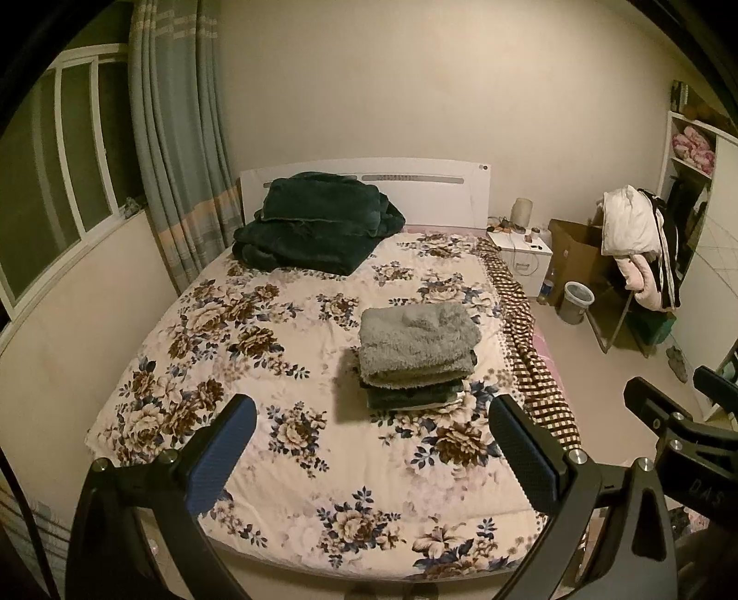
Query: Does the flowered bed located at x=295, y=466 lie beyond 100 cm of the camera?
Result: no
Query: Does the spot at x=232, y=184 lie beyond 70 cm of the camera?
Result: yes
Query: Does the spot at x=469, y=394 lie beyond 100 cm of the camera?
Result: no
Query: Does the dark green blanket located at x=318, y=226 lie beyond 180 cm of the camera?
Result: no
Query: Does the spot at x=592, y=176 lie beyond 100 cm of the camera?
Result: yes
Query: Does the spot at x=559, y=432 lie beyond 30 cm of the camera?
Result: yes
